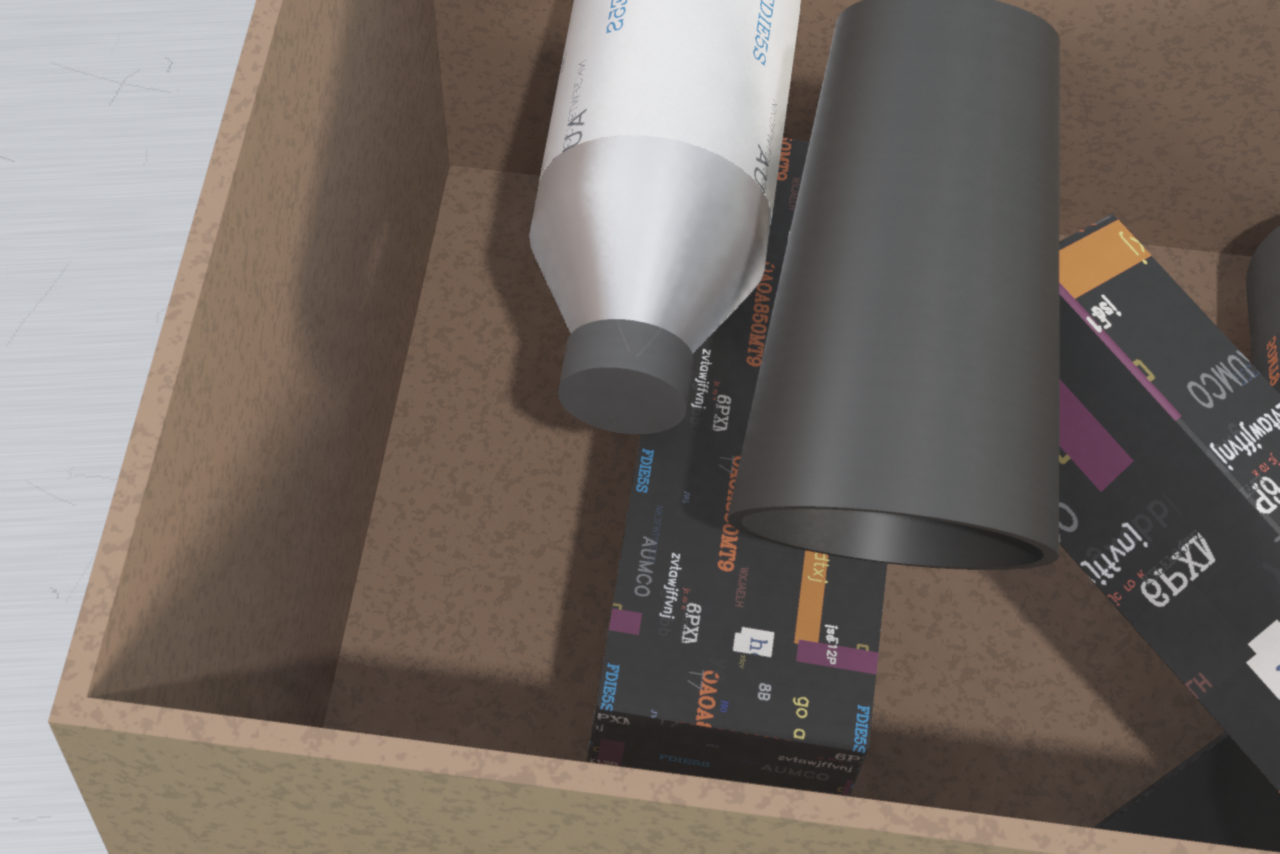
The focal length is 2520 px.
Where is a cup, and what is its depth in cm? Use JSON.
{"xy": [919, 301], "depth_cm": 50.1}
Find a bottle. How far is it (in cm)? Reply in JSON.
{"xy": [658, 192], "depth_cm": 57.7}
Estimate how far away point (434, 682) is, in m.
0.69
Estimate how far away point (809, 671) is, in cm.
57.8
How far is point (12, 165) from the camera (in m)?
0.79
